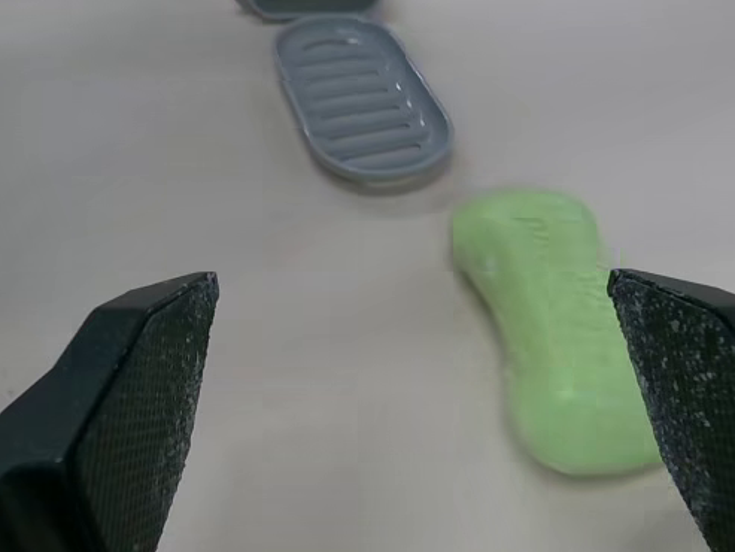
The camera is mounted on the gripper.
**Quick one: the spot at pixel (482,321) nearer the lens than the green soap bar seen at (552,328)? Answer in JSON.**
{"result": false}

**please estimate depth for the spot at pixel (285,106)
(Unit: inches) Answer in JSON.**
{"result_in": 9}

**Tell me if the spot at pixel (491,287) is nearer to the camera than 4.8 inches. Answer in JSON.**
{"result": false}

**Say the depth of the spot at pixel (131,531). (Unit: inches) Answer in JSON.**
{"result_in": 3}

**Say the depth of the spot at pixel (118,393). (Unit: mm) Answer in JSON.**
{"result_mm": 64}

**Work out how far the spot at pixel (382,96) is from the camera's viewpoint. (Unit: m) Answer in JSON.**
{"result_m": 0.22}

